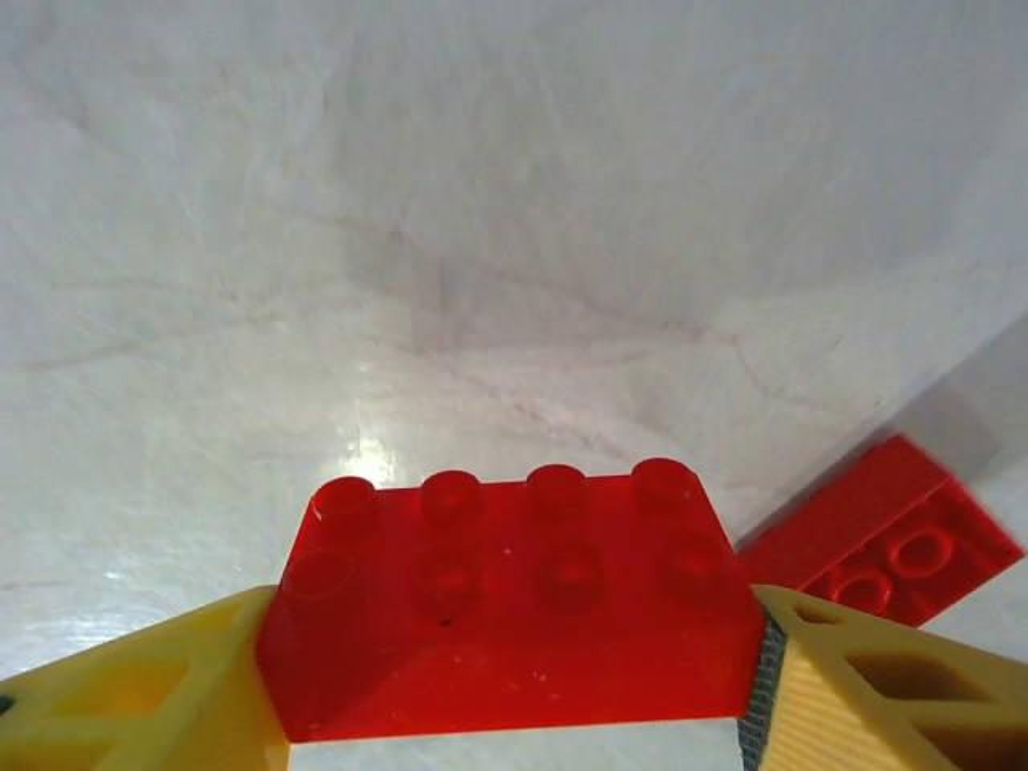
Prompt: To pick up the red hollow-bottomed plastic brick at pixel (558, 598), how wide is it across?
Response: 35 mm

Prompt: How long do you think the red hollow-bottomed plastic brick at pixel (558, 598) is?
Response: 63 mm

